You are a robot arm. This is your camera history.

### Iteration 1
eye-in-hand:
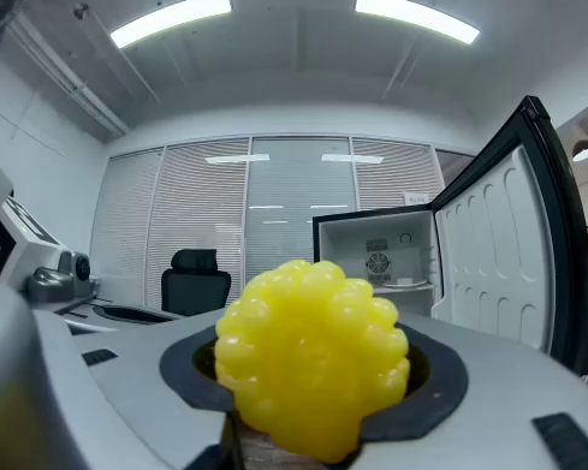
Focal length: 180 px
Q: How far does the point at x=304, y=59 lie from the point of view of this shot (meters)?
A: 1.68 metres
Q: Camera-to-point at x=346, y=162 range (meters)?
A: 1.79 metres
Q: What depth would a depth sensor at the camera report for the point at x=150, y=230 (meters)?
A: 1.80 metres

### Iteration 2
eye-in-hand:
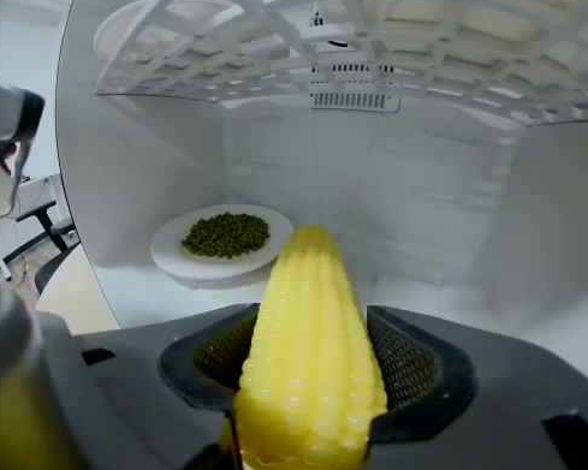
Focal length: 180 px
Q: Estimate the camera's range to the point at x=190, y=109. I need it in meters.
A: 0.18 metres
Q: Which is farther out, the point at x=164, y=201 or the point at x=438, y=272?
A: The point at x=164, y=201
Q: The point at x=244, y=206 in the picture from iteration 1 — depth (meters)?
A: 1.76 metres
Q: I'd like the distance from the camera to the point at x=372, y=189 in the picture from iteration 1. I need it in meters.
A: 1.74 metres
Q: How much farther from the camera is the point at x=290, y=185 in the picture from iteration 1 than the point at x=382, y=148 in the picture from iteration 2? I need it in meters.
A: 1.62 metres
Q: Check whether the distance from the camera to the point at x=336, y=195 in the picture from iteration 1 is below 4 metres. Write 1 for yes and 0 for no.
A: 1
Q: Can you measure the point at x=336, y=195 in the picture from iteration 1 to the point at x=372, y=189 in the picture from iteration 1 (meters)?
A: 0.40 metres
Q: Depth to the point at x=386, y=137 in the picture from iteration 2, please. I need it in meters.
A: 0.15 metres
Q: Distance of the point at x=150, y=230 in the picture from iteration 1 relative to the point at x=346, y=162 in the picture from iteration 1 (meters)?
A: 2.30 metres
